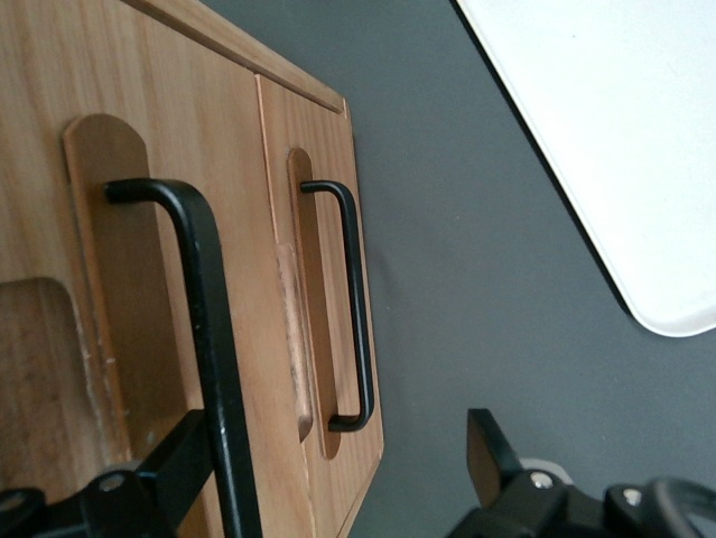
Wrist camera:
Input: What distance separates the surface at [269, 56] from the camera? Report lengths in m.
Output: 0.25
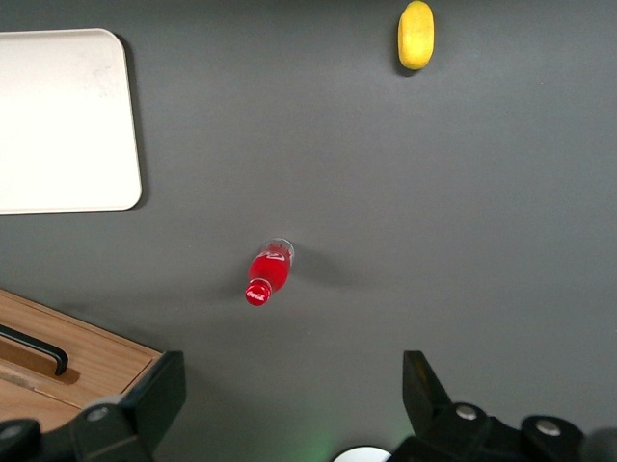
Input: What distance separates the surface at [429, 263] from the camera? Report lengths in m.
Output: 0.62
